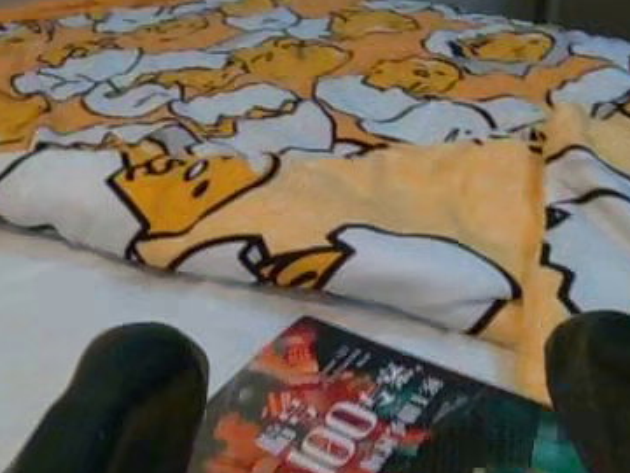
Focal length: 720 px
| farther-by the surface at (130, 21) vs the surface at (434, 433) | 72 cm |
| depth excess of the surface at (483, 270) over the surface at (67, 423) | 32 cm |
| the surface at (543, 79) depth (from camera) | 73 cm |
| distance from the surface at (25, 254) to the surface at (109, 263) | 7 cm |
